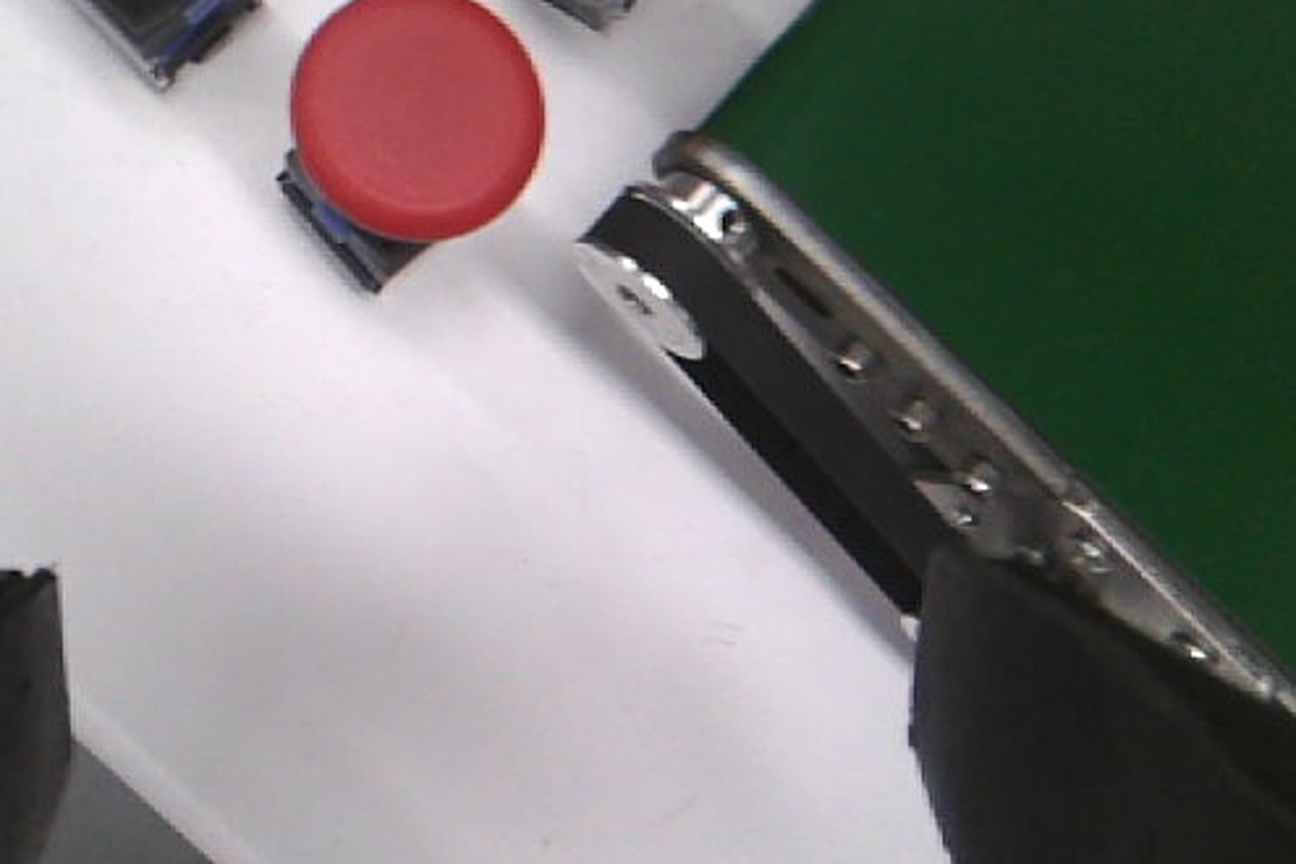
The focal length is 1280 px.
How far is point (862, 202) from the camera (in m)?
0.20
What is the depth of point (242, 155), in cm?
26.0
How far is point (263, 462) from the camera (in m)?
0.26
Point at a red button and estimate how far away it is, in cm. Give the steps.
Pixel: (417, 90)
Opposite edges: (291, 115), (543, 115)
Apparent span = 543 - 291 = 252 px
Actual span ≈ 3.7 cm
Distance = focal length · actual span / apparent span = 1280 · 3.7 / 252 = 18.8 cm
